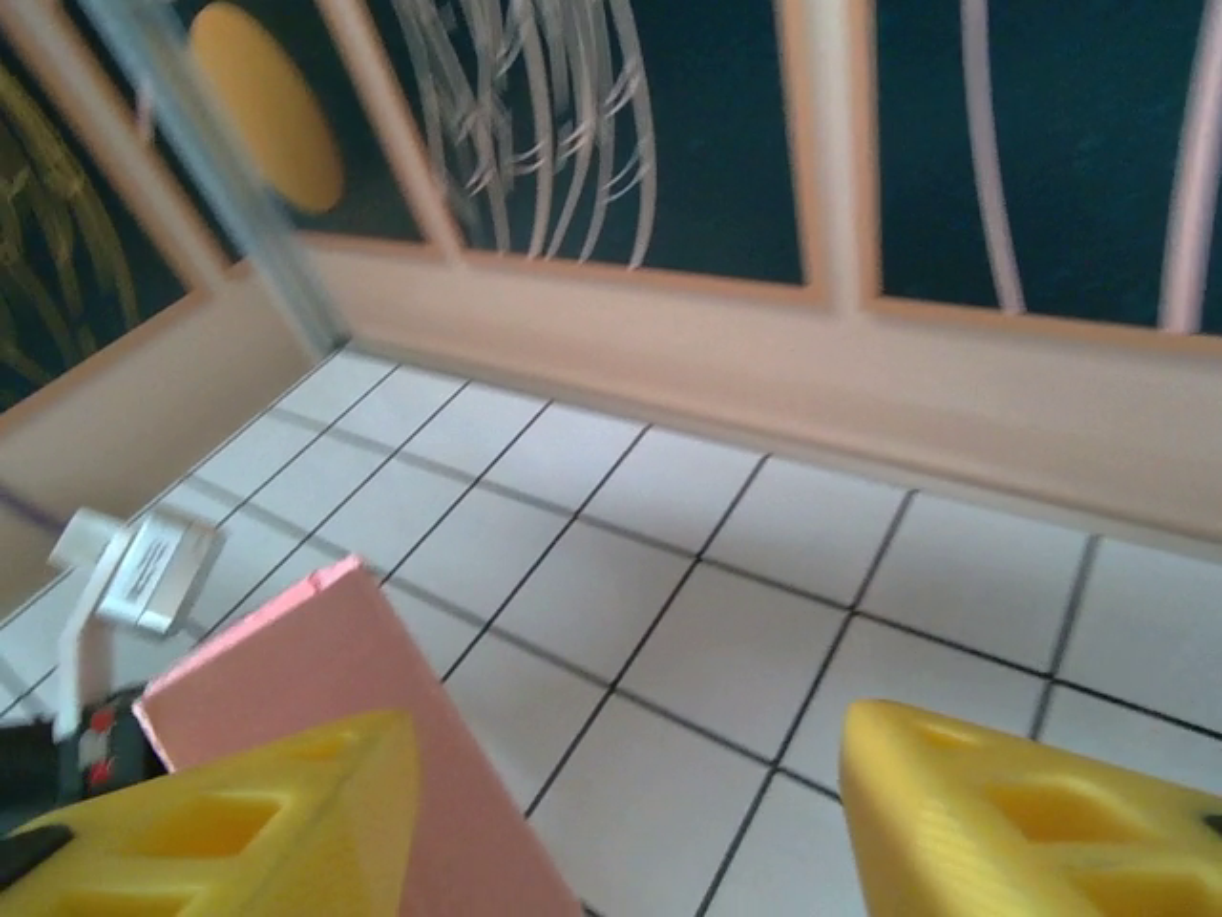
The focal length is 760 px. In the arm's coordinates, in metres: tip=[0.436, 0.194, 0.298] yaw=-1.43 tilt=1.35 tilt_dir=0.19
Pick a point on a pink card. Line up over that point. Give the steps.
Pink card: pixel (344, 700)
Spot straight below the gripper: below the picture
Error right in the picture ≈ -0.068 m
Error up in the picture ≈ 0.040 m
Picture right, in the arm's axes = (cos(yaw), sin(yaw)) = (cos(-1.43), sin(-1.43)) = (0.140, -0.990)
Picture up, in the arm's axes = (-sin(yaw), cos(yaw)) = (0.990, 0.140)
Move = error right · picture right + error up · picture up = -0.068 · (0.140, -0.990) + 0.040 · (0.990, 0.140) = (0.030, 0.073) m
Target = tip + move = (0.436, 0.194) + (0.030, 0.073) = (0.466, 0.267) m
Distance to move = √(0.030² + 0.073²) = 0.079 m
Lined up before moving (within 0.02 m)? 0.079 ≥ 0.02, so no
